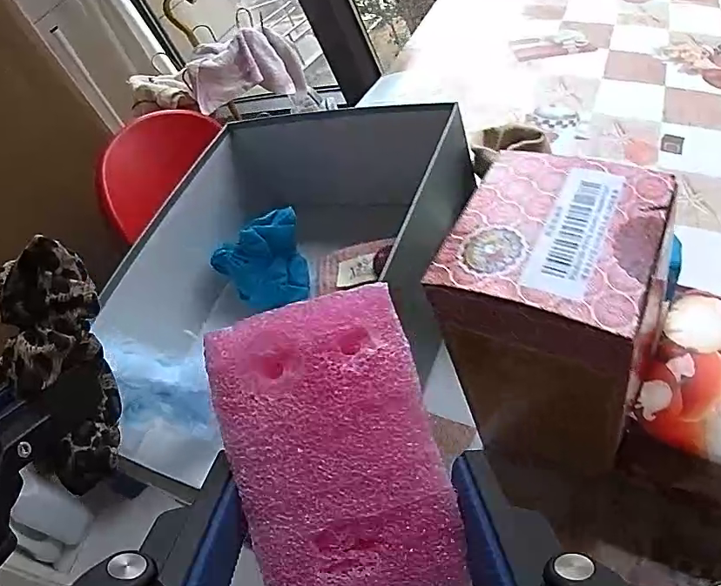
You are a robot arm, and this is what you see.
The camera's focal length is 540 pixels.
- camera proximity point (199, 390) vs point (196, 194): Point (199, 390).
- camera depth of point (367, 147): 405 millimetres.
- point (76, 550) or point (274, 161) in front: Point (274, 161).
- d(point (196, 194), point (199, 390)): 169 millimetres.
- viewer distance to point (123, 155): 827 millimetres.
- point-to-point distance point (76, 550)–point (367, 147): 1121 millimetres.
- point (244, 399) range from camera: 110 millimetres.
